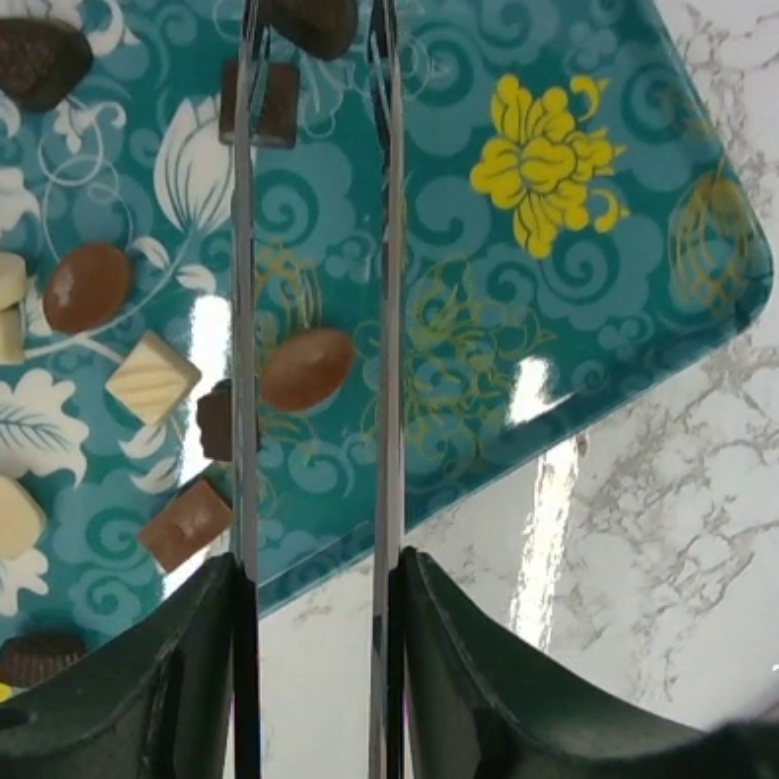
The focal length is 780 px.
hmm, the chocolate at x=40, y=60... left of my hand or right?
left
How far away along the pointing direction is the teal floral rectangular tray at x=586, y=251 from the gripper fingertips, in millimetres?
161 mm
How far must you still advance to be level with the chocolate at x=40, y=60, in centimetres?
18.8 cm
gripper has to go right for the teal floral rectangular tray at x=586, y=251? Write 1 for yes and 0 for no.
1
